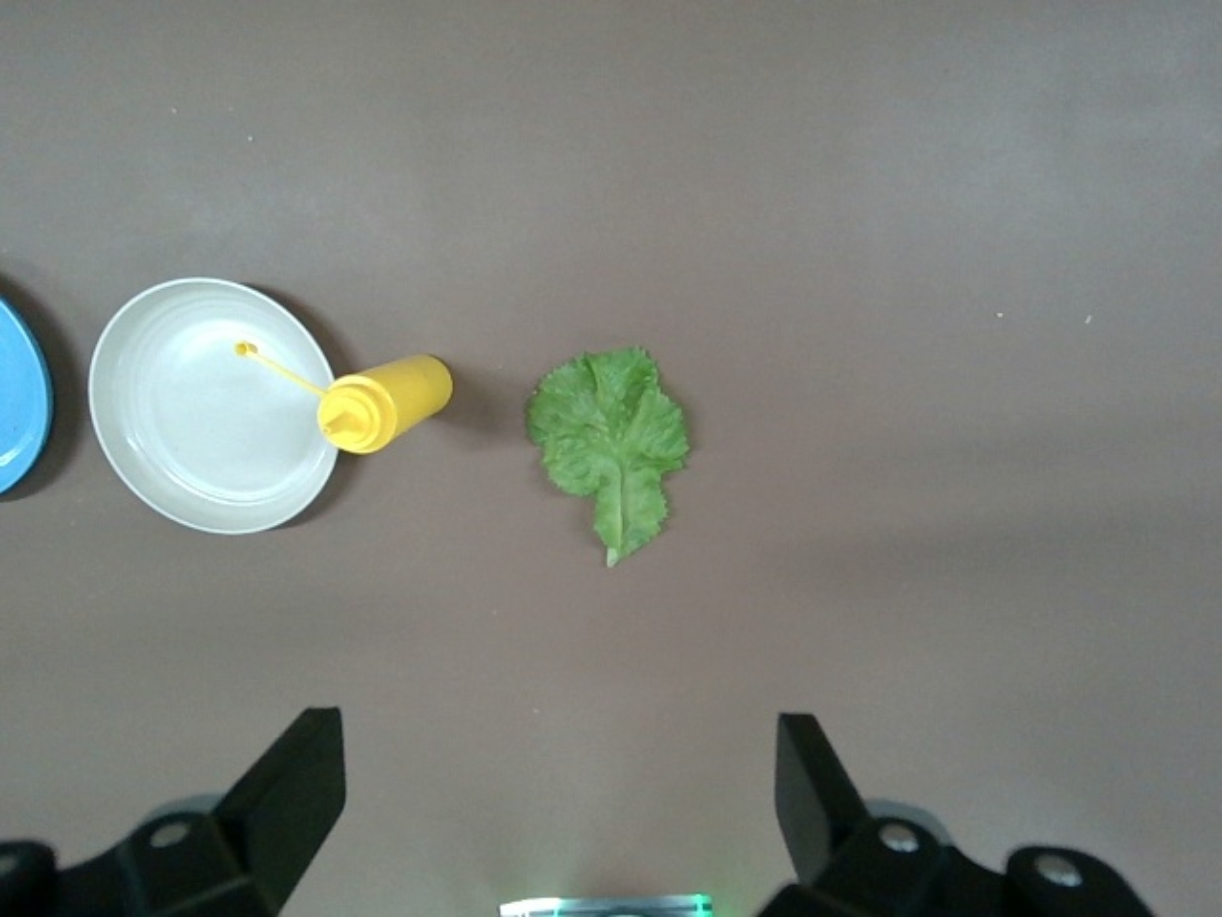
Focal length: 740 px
[request] need width of the green lettuce leaf
Give it in inches.
[reply] 4.3
[request] depth from camera for the plate near column 210, row 438
Give it in inches.
[reply] 23.2
